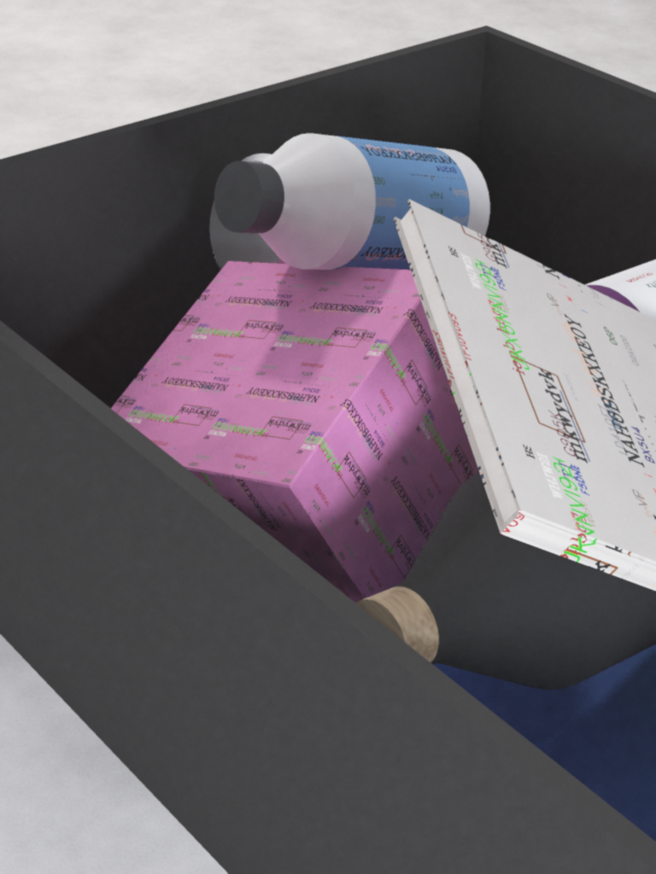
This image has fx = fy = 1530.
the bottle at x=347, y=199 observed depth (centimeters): 65.4
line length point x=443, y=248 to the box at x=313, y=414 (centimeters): 11.5
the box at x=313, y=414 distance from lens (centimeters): 61.8
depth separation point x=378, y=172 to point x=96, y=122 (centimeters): 51.5
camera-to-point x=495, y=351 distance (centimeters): 49.6
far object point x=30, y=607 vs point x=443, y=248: point x=30, y=607
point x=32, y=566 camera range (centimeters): 63.5
